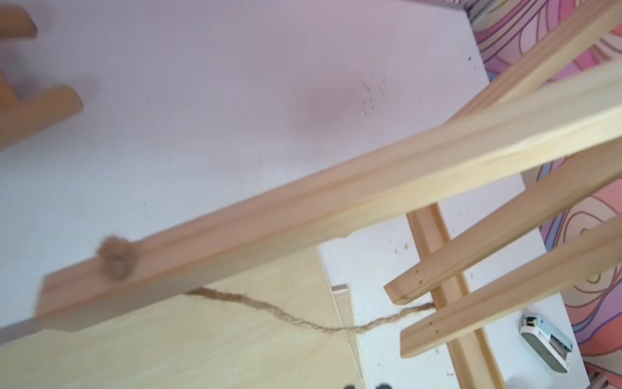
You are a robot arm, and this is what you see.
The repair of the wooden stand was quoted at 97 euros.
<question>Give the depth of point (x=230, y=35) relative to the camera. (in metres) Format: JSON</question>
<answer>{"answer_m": 0.428}</answer>
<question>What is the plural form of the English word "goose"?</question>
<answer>The plural form of "goose" is "geese".</answer>
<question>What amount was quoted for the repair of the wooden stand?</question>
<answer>The repair was quoted at 97 euros.</answer>
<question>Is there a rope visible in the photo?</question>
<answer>Yes, there is.</answer>
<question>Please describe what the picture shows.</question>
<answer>The picture shows light wooden bars, some joined by a rope, above a white surface with a stapler on it and a colourful swirling pattern beside it.</answer>
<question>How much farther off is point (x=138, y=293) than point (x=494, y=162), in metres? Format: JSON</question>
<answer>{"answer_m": 0.030}</answer>
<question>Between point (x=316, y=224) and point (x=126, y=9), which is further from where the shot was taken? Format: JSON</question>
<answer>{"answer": "point (x=126, y=9)"}</answer>
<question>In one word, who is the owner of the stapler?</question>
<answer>Unknown</answer>
